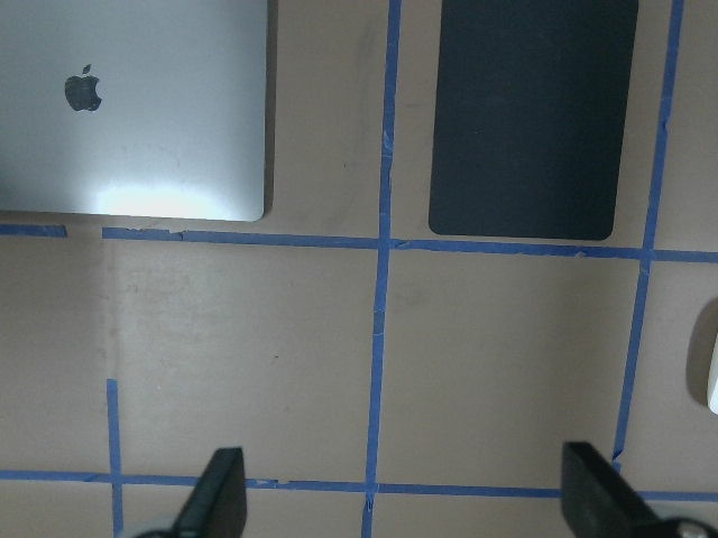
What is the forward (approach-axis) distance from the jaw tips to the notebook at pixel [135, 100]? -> It's 29.4 cm.
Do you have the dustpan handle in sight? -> No
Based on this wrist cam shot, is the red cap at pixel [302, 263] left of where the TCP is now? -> I don't see a red cap.
